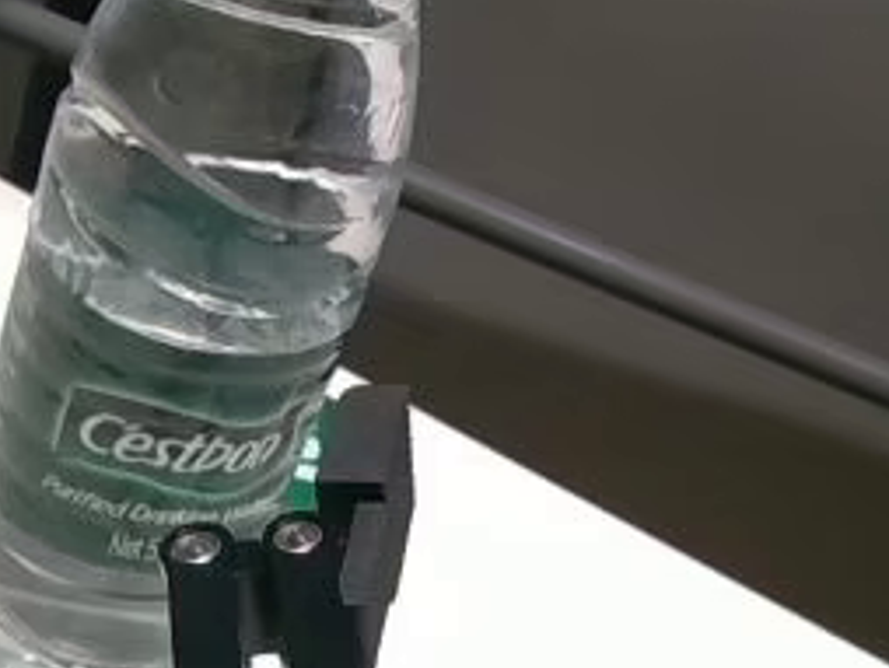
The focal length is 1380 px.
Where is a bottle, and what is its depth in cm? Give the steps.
Location: (197, 354)
Opposite edges: (31, 192), (363, 303)
Span in pixels = √((363 - 31)² + (303 - 192)²) = 350 px
Actual span ≈ 5.9 cm
Distance = focal length · actual span / span in pixels = 1380 · 5.9 / 350 = 23.3 cm
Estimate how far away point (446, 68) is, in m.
0.88
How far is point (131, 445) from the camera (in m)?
0.24
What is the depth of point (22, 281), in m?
0.24
